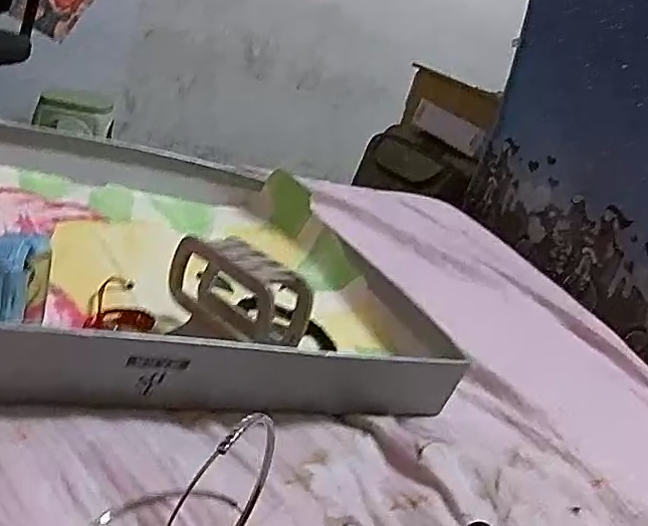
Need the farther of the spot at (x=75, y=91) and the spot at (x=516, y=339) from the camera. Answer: the spot at (x=75, y=91)
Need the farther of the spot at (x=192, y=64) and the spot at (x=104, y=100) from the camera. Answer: the spot at (x=192, y=64)
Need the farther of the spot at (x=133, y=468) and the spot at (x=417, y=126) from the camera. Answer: the spot at (x=417, y=126)
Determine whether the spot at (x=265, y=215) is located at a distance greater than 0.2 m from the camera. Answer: yes
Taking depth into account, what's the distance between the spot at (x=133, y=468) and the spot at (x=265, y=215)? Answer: roughly 0.3 m
